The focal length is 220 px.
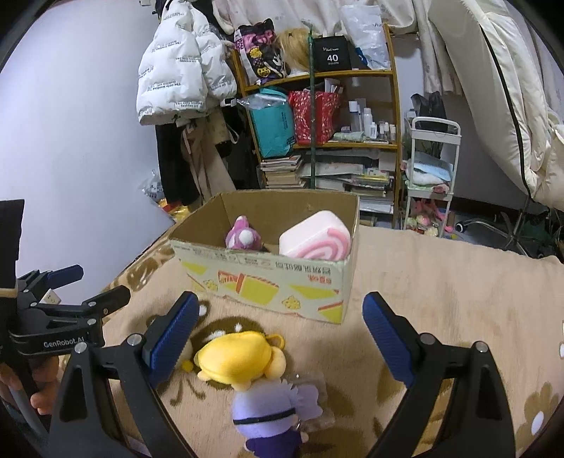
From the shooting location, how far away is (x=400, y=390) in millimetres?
166

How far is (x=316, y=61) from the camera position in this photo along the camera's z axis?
2.230ft

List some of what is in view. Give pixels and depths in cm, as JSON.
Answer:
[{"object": "purple plush", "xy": [271, 412], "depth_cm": 15.0}, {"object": "pink plush", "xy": [243, 238], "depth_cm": 29.4}, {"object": "pink swirl-roll cushion", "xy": [315, 239], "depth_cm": 21.5}, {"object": "white trolley", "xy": [437, 137], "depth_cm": 54.2}, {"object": "yellow plush", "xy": [240, 355], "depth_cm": 19.4}, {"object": "cardboard box", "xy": [268, 278], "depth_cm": 23.9}]

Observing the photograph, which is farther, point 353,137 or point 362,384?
point 353,137

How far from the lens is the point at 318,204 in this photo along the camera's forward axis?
1.064 feet

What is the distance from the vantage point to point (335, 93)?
2.513ft

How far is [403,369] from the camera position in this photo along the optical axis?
2.41 inches

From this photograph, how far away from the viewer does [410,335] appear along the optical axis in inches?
2.72

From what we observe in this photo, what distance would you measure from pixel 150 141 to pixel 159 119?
1.473 ft

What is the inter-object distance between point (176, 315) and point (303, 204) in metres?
0.275

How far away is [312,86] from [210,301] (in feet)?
2.718

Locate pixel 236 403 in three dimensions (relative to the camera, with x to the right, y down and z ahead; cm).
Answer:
(-4.4, 17.0, 16.5)

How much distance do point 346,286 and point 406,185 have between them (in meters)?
0.702

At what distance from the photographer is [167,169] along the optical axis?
961 millimetres

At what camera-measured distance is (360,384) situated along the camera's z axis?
18.7 cm

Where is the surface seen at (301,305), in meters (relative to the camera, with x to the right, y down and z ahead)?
(0.025, 0.086, 0.251)

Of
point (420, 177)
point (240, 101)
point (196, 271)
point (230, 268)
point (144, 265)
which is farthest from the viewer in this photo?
point (240, 101)

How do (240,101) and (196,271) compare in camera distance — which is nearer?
(196,271)
